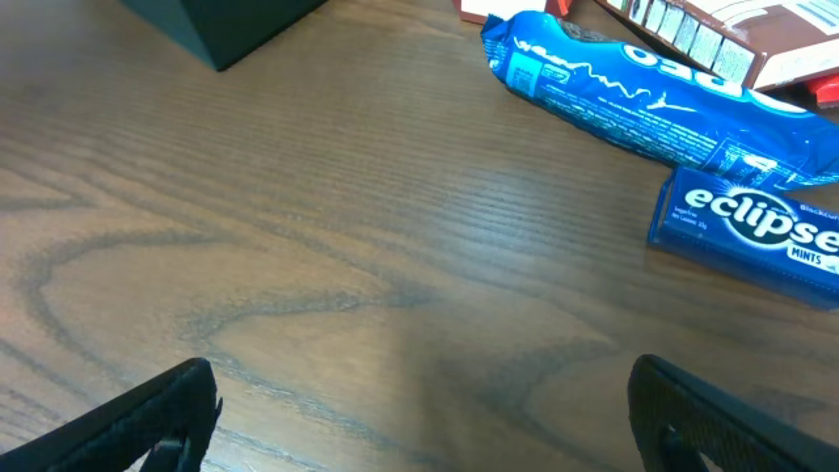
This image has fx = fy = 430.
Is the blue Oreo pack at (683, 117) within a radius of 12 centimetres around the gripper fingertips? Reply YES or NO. NO.
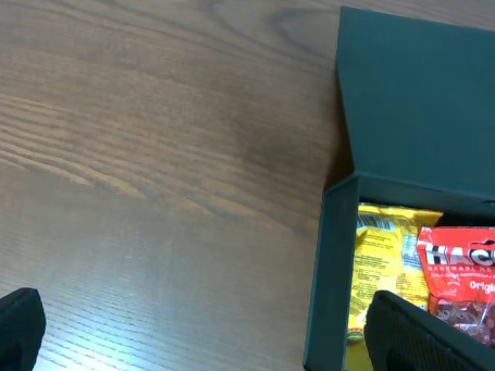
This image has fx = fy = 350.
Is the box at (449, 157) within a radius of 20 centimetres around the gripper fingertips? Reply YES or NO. NO.
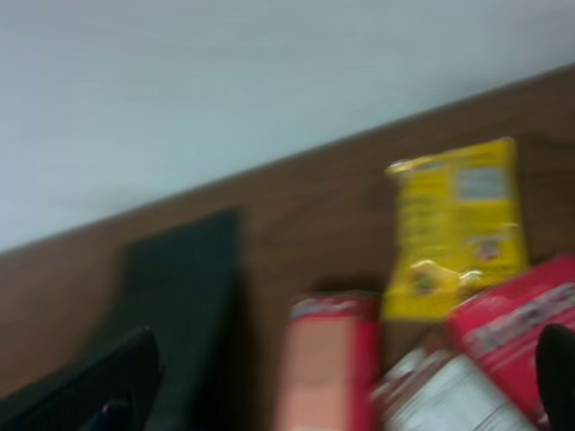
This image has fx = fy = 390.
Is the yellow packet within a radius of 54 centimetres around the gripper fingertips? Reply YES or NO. YES.
